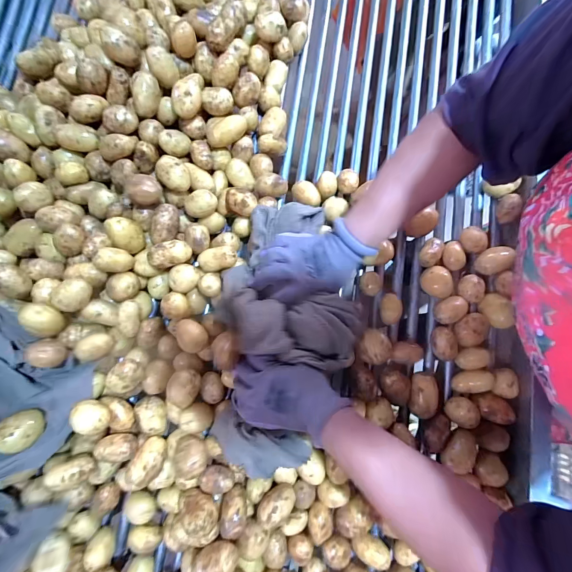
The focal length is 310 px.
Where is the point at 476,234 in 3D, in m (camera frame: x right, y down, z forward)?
(0.271, -0.073, 0.439)

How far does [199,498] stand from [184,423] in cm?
8.7

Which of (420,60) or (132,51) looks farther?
(420,60)

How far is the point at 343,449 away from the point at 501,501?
0.748 ft

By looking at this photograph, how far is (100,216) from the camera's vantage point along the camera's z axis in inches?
17.42

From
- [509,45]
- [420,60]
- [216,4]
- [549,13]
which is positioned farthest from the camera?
[420,60]

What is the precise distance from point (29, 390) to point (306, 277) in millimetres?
359

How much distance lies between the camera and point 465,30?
2.414ft

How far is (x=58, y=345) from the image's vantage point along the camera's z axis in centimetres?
36.4

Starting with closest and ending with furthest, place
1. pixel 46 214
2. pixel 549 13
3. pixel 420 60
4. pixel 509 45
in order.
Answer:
pixel 549 13 → pixel 509 45 → pixel 46 214 → pixel 420 60

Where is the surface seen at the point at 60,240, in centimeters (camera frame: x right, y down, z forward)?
(-28.7, -5.8, 39.3)

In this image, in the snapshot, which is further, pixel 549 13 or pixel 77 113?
pixel 77 113

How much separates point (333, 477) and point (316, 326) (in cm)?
19.1

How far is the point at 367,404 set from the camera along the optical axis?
16.21 inches

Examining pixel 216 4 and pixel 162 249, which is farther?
pixel 216 4

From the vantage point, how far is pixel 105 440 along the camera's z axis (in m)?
0.39

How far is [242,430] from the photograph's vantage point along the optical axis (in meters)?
0.37

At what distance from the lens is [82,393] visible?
15.51 inches

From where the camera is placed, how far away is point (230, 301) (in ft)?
1.31

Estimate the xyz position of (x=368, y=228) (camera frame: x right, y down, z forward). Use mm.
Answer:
(100, -69, 372)

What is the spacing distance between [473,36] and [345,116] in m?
0.33

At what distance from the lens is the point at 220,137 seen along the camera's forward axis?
451 mm

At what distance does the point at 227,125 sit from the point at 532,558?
0.55 metres
